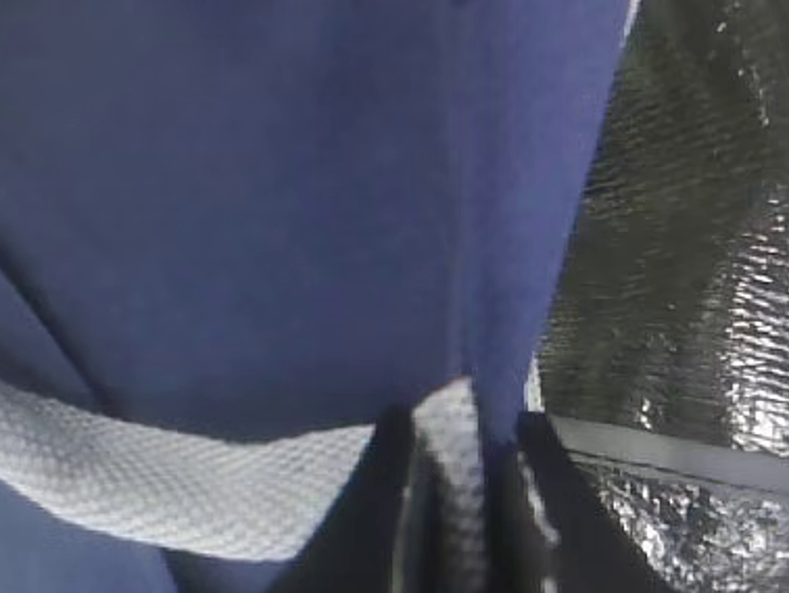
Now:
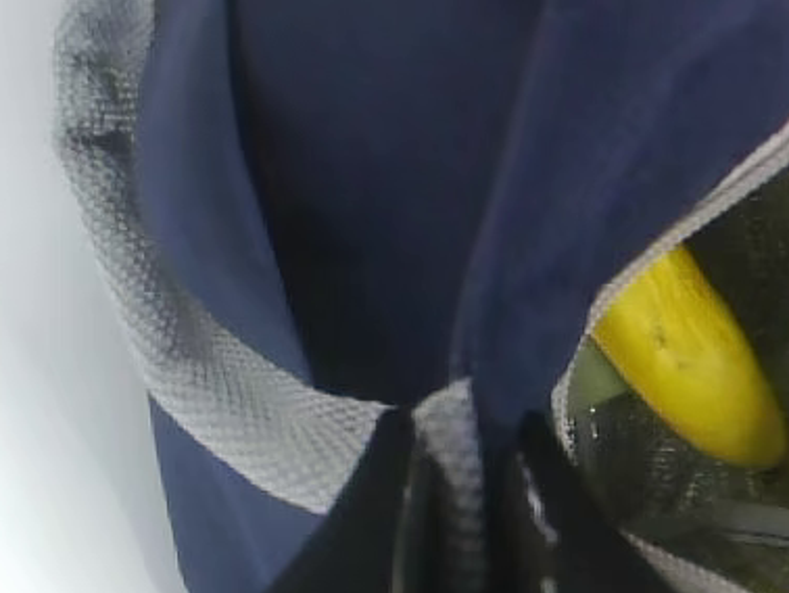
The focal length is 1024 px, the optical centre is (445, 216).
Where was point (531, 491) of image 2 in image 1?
on the gripper
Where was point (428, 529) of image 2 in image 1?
on the gripper
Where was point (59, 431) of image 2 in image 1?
out of view
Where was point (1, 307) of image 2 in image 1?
out of view
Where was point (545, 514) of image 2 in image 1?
on the gripper
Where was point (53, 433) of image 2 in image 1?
out of view
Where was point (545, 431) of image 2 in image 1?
on the gripper
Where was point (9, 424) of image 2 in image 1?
out of view
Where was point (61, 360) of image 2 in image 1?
out of view
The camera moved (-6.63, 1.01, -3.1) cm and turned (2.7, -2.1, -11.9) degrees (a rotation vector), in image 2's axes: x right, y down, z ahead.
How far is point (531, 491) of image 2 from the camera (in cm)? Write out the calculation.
In image 1: it moves with the camera, so can't triangulate
Depth by eye: about 9.7 cm
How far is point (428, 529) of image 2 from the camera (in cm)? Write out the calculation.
In image 1: it moves with the camera, so can't triangulate
Depth by eye: about 10.2 cm
